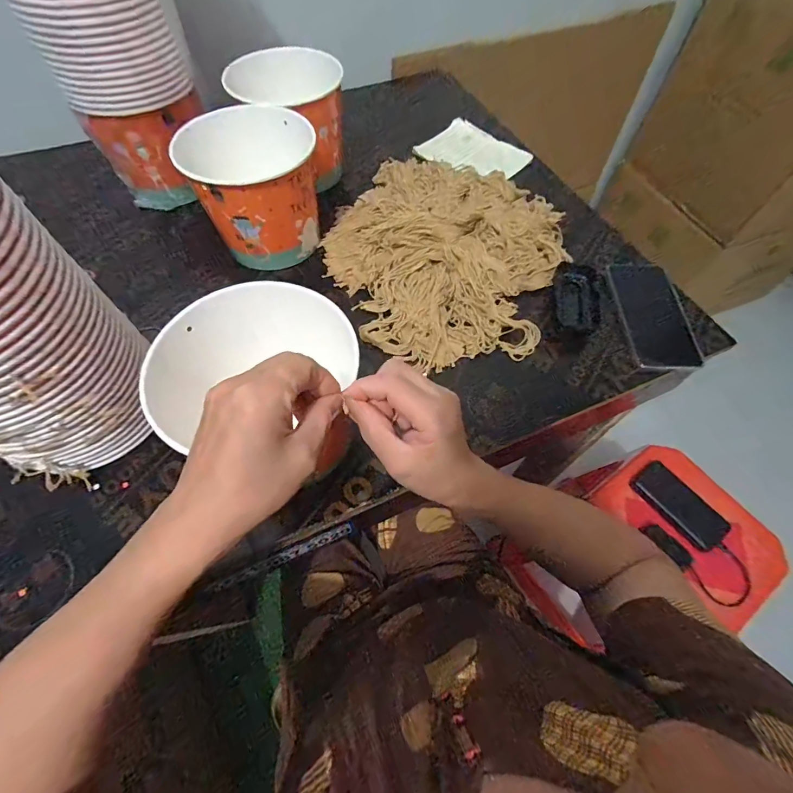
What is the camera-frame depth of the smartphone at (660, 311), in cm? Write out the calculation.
Edge pixels: (631, 264), (674, 370)
Physical size across the view ≈ 14.8 cm
Size in the image = √((674 - 631)² + (370 - 264)²) = 114 px
Focal length ≈ 380 px
Depth = focal length × physical size / size in the image = 380 × 14.8 / 114 = 49.3 cm
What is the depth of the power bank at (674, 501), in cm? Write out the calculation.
Edge pixels: (640, 470), (723, 547)
Physical size across the view ≈ 21.6 cm
Size in the image = √((723 - 640)² + (547 - 470)²) = 113 px
Depth = focal length × physical size / size in the image = 380 × 21.6 / 113 = 72.6 cm
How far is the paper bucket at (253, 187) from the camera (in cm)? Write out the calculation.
Edge pixels: (251, 104), (251, 269)
Physical size across the view ≈ 21.9 cm
Size in the image = 269 - 104 = 165 px
Depth = focal length × physical size / size in the image = 380 × 21.9 / 165 = 50.4 cm
